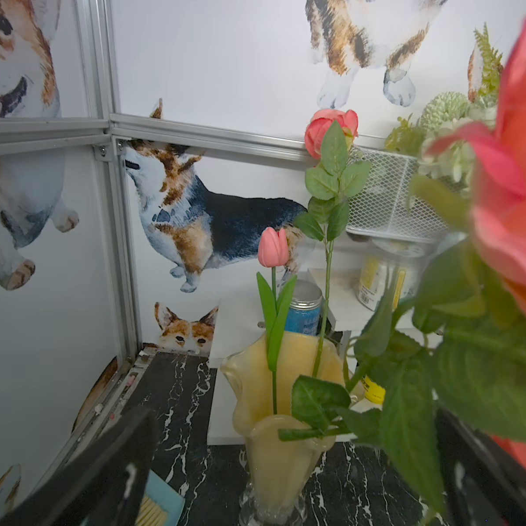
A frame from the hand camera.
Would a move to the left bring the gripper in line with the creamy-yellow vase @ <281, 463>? yes
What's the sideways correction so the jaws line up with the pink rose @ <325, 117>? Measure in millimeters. Just about 37mm to the right.
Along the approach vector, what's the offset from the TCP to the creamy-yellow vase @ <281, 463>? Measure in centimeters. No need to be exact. That'd be 11cm.
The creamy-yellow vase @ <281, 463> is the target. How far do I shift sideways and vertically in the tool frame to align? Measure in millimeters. The gripper should go 15mm to the left and 210mm down.
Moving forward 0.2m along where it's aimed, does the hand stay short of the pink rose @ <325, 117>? yes
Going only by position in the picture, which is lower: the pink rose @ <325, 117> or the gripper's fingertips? In the picture, the gripper's fingertips appear lower than the pink rose @ <325, 117>.
